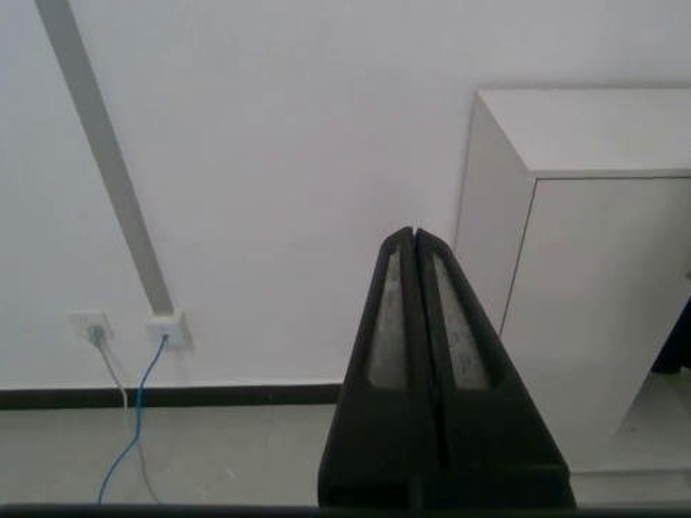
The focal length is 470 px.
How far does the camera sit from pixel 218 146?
27.33 inches

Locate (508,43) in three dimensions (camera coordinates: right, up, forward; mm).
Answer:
(212, 279, 601)

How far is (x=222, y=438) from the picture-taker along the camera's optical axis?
1.013 metres

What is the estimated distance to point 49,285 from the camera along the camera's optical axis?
2.850 feet

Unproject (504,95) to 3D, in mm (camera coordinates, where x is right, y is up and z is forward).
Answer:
(205, 210, 597)

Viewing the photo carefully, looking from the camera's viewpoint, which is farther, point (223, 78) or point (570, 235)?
point (223, 78)

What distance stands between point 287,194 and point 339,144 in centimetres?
11.7

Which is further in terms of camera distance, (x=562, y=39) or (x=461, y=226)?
(x=461, y=226)

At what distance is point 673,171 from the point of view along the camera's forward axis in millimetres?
424

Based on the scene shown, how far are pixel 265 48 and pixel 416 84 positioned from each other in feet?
0.660

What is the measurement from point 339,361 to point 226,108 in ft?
1.790

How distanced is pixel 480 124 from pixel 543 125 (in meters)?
0.118

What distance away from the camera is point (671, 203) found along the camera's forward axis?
0.447 meters

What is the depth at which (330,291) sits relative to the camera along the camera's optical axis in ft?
2.829

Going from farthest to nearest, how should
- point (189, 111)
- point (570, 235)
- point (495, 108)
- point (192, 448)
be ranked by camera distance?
point (192, 448) → point (189, 111) → point (495, 108) → point (570, 235)

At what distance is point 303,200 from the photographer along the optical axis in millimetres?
747

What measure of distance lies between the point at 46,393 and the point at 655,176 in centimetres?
118.1

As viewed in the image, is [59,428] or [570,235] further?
[59,428]

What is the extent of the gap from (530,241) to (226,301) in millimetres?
584

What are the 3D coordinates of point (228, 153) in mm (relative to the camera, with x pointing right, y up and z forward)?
(-168, 153, 700)

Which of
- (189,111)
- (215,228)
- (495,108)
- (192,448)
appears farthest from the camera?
(192,448)

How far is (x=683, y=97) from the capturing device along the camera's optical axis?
0.582 meters

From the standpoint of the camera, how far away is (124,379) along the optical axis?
1.021 metres
